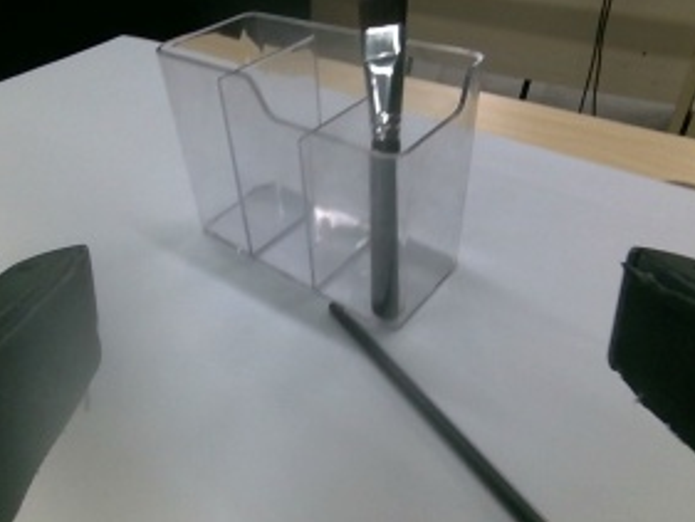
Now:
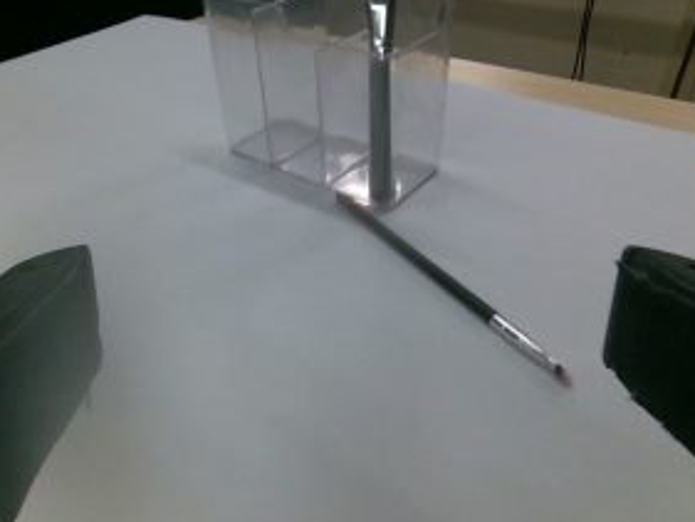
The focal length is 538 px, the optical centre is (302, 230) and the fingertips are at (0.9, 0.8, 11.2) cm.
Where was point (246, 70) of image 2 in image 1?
[215, 142]
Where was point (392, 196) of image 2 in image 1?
[398, 311]
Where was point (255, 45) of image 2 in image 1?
[225, 122]
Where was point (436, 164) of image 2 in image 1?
[452, 261]
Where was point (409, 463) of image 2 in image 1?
out of view
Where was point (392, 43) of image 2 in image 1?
[398, 120]
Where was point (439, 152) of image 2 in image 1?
[454, 244]
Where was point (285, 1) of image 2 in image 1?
[263, 63]
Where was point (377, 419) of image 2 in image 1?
out of view
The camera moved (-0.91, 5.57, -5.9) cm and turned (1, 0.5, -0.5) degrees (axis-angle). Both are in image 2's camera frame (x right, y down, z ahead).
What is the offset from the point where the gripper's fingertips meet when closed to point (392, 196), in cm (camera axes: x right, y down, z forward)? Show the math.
Same point in image 1: (398, 311)
Lens distortion: small
Without the rotation = (398, 311) rotated by (-1, -0.5, 0.5) degrees = (393, 321)
Shift in y = 321 - 196 = 125 px
Pixels from centre = 321 - 230 = 91 px
Depth = (focal length × move down - pixels from centre × move ahead) / shift = (538 × 5.57 - 91 × (-5.9)) / 125 = (2996.66 - (-536.9)) / 125 = 3533.56 / 125 = 28.3 cm
Right of the camera = (x - centre x) × depth / focal length = (392 - 302) × 28.3 / 538 = 4.7 cm
Down from the camera = (y - centre y) × depth / focal length = (196 - 230) × 28.3 / 538 = -1.8 cm
From the fingertips = (right, down, depth) - fingertips = (4.7, -1.8, 28.3) - (0.9, 0.8, 11.2) = (3.8, -2.6, 17.1) cm
Between the fingers? no
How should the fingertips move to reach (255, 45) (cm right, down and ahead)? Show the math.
Same point in image 1: (225, 122)
Lens distortion: small
Without the rotation = (225, 122) rotated by (-1, -0.5, 0.5) degrees = (221, 131)
Shift in y = 131 - 45 = 86 px
Pixels from centre = 131 - 230 = -99 px
Depth = (focal length × move down - pixels from centre × move ahead) / shift = (538 × 5.57 - (-99) × (-5.9)) / 86 = (2996.66 - 584.1) / 86 = 2412.56 / 86 = 28.1 cm
Right of the camera = (x - centre x) × depth / focal length = (255 - 302) × 28.1 / 538 = -2.5 cm
Down from the camera = (y - centre y) × depth / focal length = (45 - 230) × 28.1 / 538 = -9.7 cm
From the fingertips = (right, down, depth) - fingertips = (-2.5, -9.7, 28.1) - (0.9, 0.8, 11.2) = (-3.4, -10.5, 16.9) cm
Between the fingers? no
